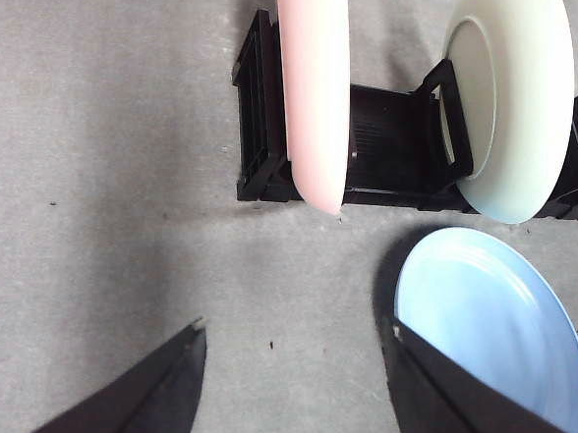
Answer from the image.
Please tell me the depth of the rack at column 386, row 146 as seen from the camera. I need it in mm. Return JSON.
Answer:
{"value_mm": 420}
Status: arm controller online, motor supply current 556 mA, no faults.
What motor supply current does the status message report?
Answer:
556 mA
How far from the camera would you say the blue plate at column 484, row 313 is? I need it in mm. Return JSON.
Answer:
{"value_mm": 402}
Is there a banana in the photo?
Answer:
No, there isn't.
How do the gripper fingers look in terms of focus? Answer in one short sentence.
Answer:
The gripper fingers look blurry.
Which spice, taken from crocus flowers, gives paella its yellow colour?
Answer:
Saffron
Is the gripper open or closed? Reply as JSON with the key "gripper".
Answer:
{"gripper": "open"}
